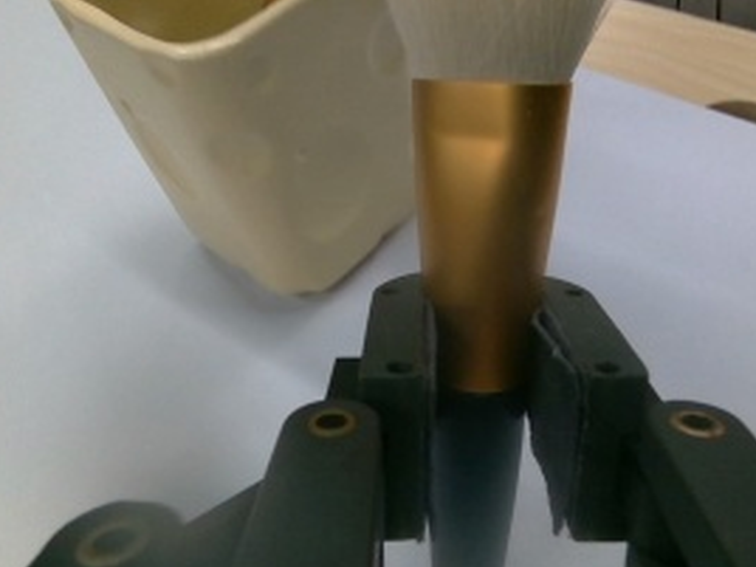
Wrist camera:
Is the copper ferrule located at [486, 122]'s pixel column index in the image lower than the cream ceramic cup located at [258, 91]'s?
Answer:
No
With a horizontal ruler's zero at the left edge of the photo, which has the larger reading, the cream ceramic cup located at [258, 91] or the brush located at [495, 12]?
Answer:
The brush
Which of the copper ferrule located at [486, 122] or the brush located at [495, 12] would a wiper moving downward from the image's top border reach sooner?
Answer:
The brush
